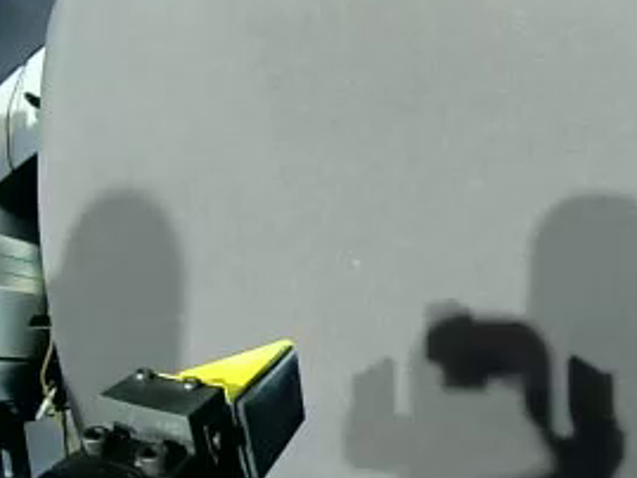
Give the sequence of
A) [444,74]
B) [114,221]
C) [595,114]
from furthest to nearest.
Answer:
[114,221]
[444,74]
[595,114]

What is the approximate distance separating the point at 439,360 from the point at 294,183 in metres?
0.124

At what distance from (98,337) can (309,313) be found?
0.552 ft

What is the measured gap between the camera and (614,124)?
21.9cm

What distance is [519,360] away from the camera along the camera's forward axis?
0.730 feet

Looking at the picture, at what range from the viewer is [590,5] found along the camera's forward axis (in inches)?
9.11

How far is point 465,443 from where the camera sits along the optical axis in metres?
0.227

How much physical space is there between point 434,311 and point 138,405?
0.602 ft

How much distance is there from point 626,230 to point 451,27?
0.152 metres

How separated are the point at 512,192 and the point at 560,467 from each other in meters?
0.142

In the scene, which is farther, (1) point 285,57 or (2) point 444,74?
(1) point 285,57

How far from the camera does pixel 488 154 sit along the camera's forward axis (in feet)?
0.797

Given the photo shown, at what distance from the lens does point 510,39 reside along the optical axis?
9.75 inches

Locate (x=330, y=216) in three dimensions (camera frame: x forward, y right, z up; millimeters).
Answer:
(272, 6, 12)

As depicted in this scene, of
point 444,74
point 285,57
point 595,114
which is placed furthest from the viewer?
point 285,57

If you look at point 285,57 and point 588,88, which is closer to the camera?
point 588,88

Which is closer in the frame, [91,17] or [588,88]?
[588,88]

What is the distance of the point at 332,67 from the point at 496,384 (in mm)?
199

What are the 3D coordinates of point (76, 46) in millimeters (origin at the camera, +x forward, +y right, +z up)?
(399, -233, 158)

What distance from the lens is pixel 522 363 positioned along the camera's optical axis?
22.2cm

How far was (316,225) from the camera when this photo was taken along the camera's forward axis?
0.275m

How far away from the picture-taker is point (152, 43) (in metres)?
0.355

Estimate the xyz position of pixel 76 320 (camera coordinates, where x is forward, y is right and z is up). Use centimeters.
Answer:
(34.0, -18.3, -6.3)
